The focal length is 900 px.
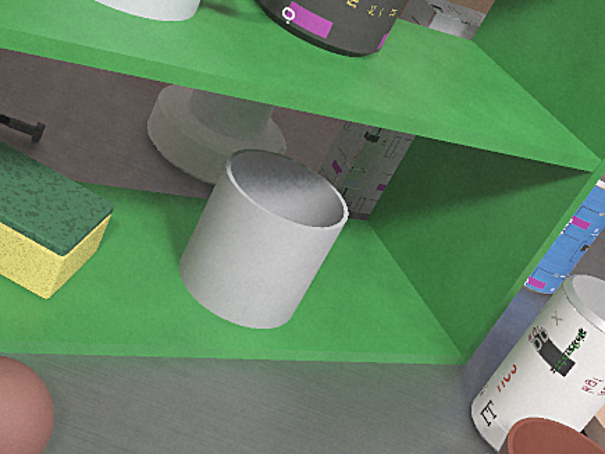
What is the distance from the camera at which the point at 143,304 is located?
55.2 cm

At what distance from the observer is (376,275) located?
707mm

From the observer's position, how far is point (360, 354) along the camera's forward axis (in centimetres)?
61.5

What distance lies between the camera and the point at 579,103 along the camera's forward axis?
0.603m

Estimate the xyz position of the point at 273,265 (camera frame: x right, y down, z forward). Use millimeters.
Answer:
(-18, 24, 554)

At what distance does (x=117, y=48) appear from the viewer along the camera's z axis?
398mm

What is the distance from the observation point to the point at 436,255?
27.58 inches

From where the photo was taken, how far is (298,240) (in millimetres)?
546

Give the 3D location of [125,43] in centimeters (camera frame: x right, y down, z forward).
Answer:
(-8.0, -8.3, 40.6)

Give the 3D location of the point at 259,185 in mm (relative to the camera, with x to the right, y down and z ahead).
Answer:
(-30, -28, 617)

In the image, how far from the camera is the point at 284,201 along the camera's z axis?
24.54 inches

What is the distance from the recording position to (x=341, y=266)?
2.276 feet
